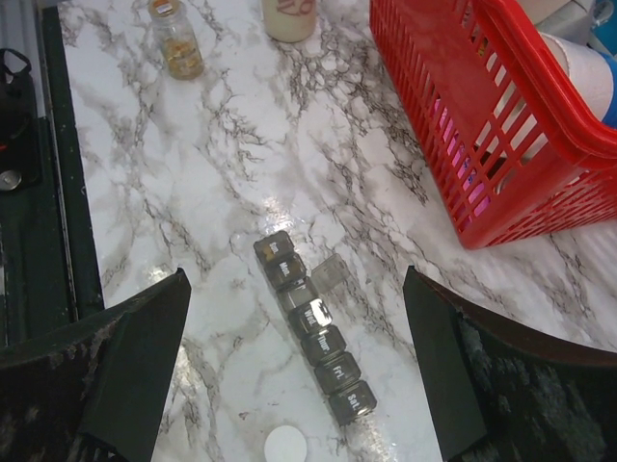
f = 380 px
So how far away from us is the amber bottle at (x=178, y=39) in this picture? about 19.2 inches
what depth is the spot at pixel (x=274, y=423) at about 13.9 inches
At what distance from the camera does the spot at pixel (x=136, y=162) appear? about 18.8 inches
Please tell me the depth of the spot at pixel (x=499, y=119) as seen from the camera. about 11.2 inches
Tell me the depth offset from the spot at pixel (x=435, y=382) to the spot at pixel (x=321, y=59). about 17.2 inches
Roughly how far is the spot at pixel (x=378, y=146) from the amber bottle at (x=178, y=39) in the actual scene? about 11.6 inches
